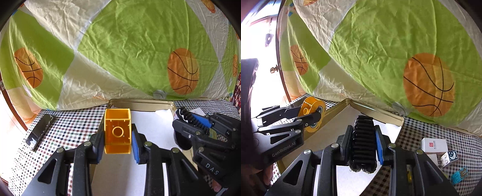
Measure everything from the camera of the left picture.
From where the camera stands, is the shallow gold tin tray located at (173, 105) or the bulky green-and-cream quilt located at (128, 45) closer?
bulky green-and-cream quilt

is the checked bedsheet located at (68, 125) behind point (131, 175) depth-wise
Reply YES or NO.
YES

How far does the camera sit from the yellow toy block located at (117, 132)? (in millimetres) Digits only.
104

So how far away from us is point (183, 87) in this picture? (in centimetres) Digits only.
24.5

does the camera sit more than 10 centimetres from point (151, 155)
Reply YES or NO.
NO

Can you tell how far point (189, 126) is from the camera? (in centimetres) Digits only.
9.3

